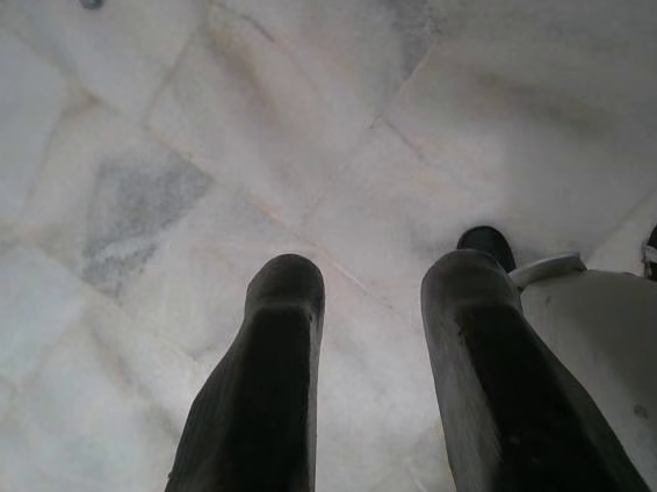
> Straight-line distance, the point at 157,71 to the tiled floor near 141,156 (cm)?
11.7cm
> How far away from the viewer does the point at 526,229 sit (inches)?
22.8in
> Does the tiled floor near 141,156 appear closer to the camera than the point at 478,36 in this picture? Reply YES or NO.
NO
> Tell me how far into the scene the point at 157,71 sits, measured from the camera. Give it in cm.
65.2cm
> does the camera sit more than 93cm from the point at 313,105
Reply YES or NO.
NO
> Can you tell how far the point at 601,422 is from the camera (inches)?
2.4in
